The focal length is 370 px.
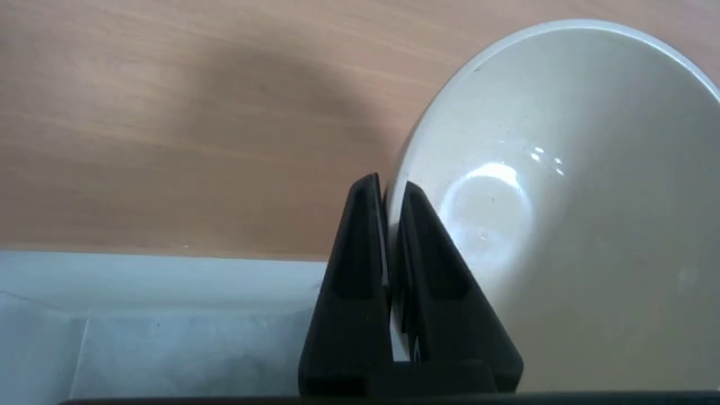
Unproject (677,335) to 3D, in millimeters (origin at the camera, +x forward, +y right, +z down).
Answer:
(132, 116, 47)

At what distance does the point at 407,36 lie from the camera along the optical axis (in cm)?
28.5

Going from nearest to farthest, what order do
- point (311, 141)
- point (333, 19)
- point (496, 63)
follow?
point (496, 63) < point (311, 141) < point (333, 19)

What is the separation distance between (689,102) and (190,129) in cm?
20.6

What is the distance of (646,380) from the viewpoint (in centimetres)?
13.0

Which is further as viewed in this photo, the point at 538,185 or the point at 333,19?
the point at 333,19

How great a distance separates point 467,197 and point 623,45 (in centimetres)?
7.4

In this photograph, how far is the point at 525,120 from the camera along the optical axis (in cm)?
14.8

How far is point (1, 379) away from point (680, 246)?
0.736m

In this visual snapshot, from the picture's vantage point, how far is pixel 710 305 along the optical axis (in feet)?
0.421

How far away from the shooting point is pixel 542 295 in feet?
0.526

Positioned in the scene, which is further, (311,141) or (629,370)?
(311,141)

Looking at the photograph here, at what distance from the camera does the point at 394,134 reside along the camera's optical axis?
237 millimetres

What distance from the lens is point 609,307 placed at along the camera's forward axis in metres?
0.149

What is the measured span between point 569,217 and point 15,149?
0.238 m

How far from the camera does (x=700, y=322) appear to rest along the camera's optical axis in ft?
0.423

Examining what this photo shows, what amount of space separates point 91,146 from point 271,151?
0.081 meters

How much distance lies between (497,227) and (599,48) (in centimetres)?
7.8

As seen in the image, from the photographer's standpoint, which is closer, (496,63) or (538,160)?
(496,63)

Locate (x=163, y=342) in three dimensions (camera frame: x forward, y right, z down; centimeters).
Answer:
(81.6, -44.1, 30.6)

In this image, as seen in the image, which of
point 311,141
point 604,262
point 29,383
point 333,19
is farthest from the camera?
point 29,383

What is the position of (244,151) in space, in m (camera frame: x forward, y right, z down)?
(0.189, -0.060, -0.029)

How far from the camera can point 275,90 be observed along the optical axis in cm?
21.3
